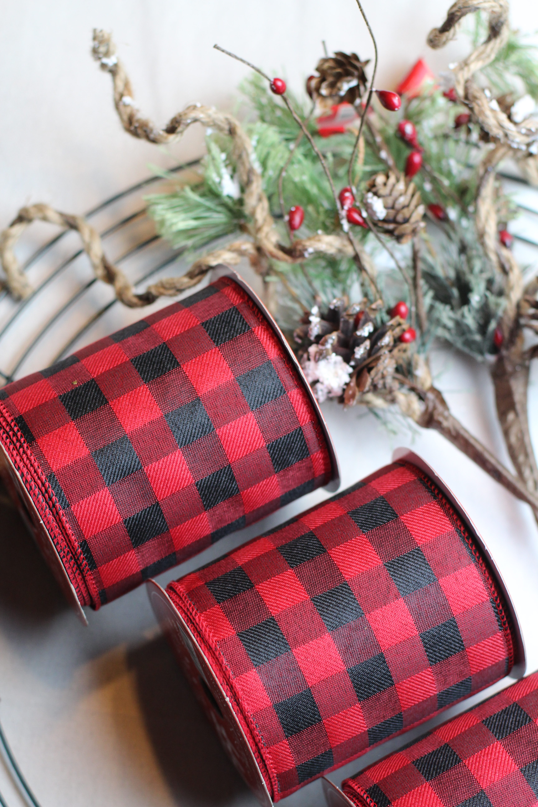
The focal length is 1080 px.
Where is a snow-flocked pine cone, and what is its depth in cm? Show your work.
Pixel: (349, 350)
Opposite edges: (298, 350), (408, 349)
Size in the image = √((408 − 298)² + (350 − 349)²) = 110 px
Real size ≈ 4.1 cm
Distance = focal length × real size / size in the image = 1080 × 4.1 / 110 = 40.3 cm
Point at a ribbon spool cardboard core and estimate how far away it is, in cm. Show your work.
Pixel: (295, 364)
Opposite edges: (222, 264), (339, 487)
Size in the image = √((339 − 222)² + (487 − 264)²) = 252 px
Real size ≈ 9.3 cm
Distance = focal length × real size / size in the image = 1080 × 9.3 / 252 = 39.9 cm
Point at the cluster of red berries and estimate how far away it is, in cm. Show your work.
Pixel: (414, 144)
Opposite edges: (406, 120), (414, 175)
Size in the image = √((414 − 406)² + (175 − 120)²) = 56 px
Real size ≈ 2.3 cm
Distance = focal length × real size / size in the image = 1080 × 2.3 / 56 = 44.4 cm
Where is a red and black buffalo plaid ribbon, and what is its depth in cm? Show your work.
Pixel: (348, 625)
Opposite edges: (227, 695), (477, 547)
Size in the image = √((477 − 227)² + (695 − 547)²) = 291 px
Real size ≈ 10.1 cm
Distance = focal length × real size / size in the image = 1080 × 10.1 / 291 = 37.5 cm
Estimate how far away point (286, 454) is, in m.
0.40
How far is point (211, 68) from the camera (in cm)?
49.5
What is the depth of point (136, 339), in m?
0.40
